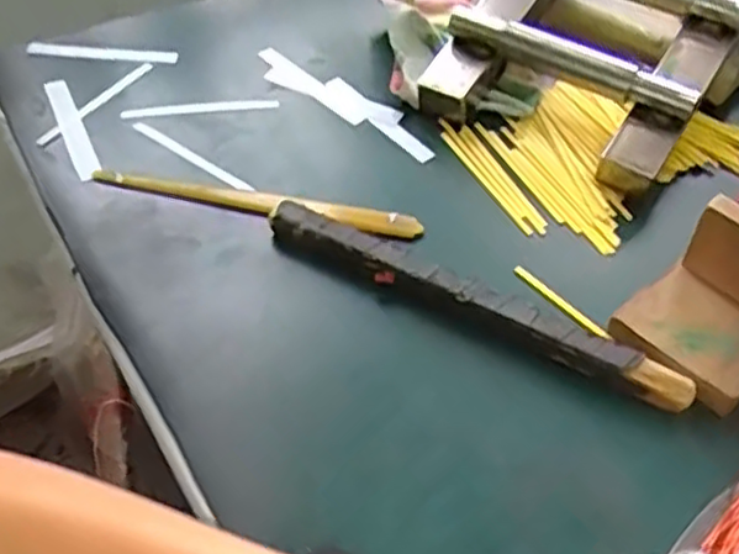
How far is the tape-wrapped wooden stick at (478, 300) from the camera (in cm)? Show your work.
Endpoints: (269, 216), (696, 398)
True span ≈ 27.3 cm
Apparent span = sqrt((696 - 269)^2 + (398 - 216)^2) = 464 px
Focal length ≈ 800 px
Distance = focal length * true span / apparent span = 800 * 27.3 / 464 = 47.1 cm
